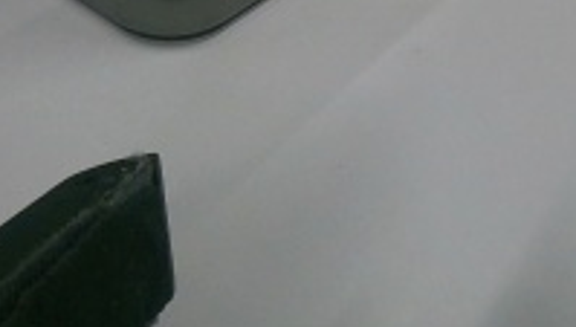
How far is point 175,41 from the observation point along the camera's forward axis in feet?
0.626

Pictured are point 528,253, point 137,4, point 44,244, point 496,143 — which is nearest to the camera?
point 44,244

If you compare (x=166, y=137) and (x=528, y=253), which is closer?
(x=528, y=253)

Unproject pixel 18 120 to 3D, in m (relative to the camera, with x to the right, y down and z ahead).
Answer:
(-0.066, -0.011, 0.173)

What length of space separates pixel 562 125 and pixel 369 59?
62 mm

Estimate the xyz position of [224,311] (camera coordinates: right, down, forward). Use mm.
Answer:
(-13, 32, 142)

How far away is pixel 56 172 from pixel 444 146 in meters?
0.097

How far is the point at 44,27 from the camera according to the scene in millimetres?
193

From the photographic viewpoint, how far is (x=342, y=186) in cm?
16.1

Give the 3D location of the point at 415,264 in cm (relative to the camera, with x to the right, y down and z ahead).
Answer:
(3.1, 2.4, 14.8)

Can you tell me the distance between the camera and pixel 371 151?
168 millimetres

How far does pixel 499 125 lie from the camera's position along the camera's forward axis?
17.3 cm

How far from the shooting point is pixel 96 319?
7.3 cm

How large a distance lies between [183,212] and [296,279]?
3.2 cm

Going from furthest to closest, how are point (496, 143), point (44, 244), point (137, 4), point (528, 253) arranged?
point (137, 4) → point (496, 143) → point (528, 253) → point (44, 244)

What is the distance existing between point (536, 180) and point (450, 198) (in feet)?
0.085

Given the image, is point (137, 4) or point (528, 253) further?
point (137, 4)

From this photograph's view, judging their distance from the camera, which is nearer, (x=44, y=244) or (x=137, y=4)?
(x=44, y=244)

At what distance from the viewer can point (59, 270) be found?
0.067 m

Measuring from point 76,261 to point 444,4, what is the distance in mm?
166

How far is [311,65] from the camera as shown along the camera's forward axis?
0.611 feet

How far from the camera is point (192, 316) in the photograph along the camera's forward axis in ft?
0.465

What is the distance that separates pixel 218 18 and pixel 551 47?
0.349 ft
